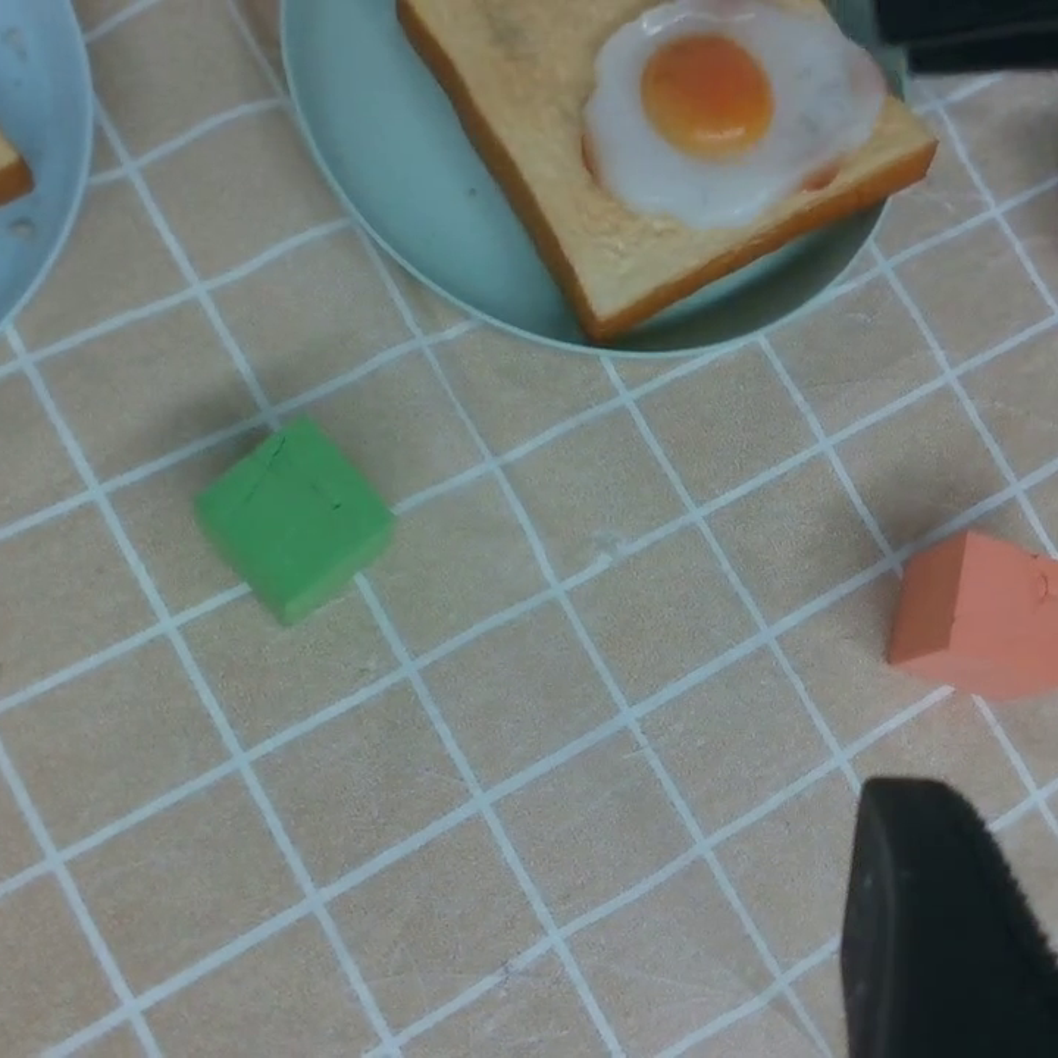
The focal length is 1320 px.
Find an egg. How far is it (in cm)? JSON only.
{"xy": [736, 100], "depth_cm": 38.0}
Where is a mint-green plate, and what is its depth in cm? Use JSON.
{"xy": [390, 144], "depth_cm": 38.9}
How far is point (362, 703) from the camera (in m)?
0.35
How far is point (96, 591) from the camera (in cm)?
34.1
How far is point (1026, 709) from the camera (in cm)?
39.1
